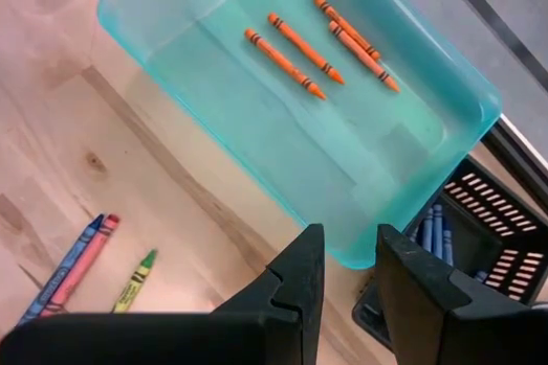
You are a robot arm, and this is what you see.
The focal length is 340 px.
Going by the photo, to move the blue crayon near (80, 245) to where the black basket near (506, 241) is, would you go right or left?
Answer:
right
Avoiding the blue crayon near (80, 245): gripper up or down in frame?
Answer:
up
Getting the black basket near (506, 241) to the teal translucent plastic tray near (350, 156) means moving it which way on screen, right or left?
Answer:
left
